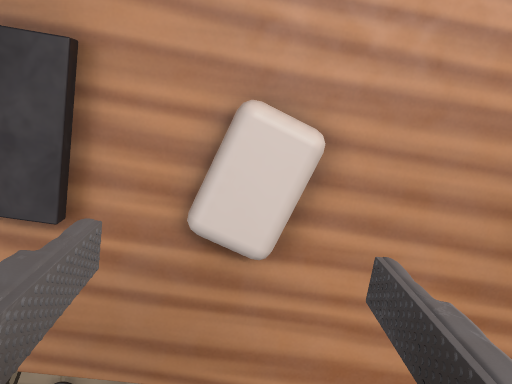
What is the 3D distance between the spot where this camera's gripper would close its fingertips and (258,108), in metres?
0.207

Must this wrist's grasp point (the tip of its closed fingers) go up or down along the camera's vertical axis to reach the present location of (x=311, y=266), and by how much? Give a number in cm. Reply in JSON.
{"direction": "down", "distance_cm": 4.4}

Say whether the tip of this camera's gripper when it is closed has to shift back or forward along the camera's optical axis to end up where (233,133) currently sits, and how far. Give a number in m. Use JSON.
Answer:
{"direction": "forward", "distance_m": 0.181}

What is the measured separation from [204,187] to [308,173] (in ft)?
0.317

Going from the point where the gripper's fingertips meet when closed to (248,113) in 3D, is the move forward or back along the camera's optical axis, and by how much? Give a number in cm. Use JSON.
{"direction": "forward", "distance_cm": 17.6}

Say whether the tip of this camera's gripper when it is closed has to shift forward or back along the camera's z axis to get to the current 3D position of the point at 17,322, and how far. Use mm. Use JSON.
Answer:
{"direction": "back", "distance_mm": 82}

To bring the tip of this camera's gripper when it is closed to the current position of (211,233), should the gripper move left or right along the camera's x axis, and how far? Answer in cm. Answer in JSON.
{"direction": "left", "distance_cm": 3.3}

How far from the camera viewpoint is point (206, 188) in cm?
39.7

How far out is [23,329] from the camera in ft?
0.415

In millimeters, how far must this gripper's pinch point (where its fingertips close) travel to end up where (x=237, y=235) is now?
197

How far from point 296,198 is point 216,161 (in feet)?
0.268

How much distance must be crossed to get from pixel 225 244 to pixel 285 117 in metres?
0.131

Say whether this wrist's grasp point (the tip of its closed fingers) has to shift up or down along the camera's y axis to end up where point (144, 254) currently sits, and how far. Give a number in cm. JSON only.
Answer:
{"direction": "down", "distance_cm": 3.0}

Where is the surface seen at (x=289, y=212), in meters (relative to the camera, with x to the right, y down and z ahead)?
(0.031, 0.019, 0.406)

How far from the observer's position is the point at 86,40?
1.286 ft

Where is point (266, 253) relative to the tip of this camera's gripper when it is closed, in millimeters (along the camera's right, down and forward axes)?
(18, 25, 207)

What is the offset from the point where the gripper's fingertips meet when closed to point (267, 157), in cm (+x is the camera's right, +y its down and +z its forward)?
(1.9, -6.4, 18.3)

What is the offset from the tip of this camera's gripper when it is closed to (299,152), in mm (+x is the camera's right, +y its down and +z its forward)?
(47, -69, 183)

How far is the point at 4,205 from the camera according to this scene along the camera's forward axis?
1.307ft

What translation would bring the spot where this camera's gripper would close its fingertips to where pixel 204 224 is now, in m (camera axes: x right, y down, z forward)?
(-0.039, -0.003, 0.193)
